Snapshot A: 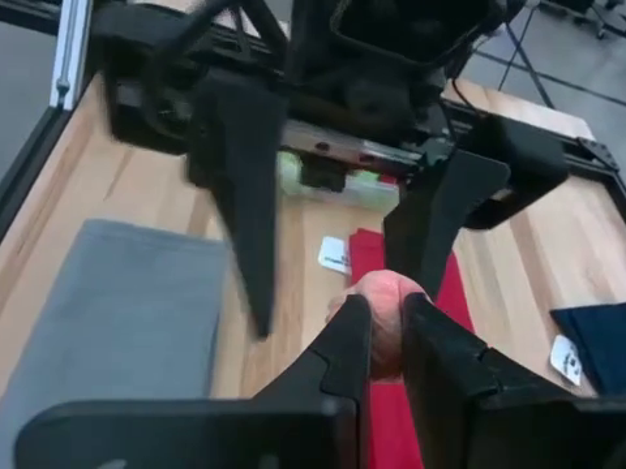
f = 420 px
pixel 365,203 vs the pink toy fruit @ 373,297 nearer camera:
the pink toy fruit @ 373,297
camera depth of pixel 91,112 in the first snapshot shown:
42.6 centimeters
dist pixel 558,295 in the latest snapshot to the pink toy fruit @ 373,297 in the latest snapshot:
45.4 centimeters
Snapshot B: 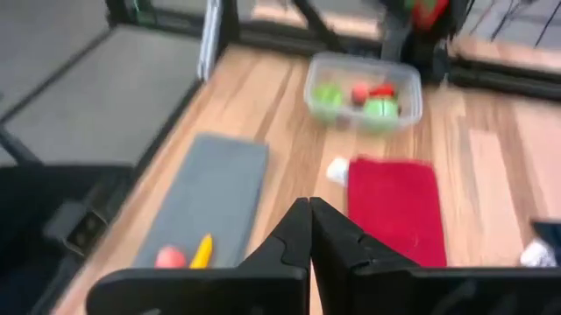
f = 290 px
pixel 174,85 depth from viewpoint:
174.0 centimeters
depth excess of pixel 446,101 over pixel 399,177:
10.9 centimeters
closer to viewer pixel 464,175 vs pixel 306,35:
pixel 464,175
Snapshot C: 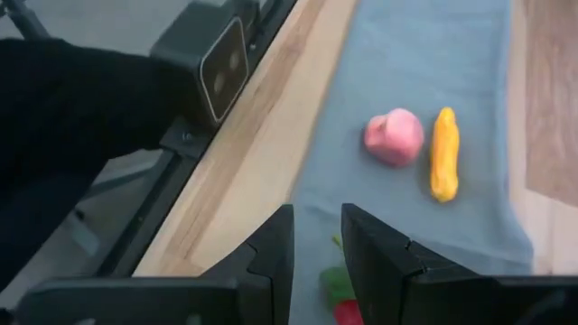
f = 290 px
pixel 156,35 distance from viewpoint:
132.6 centimeters
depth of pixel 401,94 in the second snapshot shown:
46.2 centimeters
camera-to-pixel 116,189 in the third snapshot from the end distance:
38.3 centimeters
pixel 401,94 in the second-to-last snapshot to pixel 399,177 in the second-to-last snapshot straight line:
15.4 centimeters
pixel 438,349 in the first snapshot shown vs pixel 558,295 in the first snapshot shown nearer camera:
pixel 438,349 in the first snapshot shown
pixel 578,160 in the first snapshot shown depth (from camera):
62.9 centimeters
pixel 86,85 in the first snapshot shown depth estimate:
44.7 centimeters
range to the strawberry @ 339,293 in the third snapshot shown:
12.5 centimeters
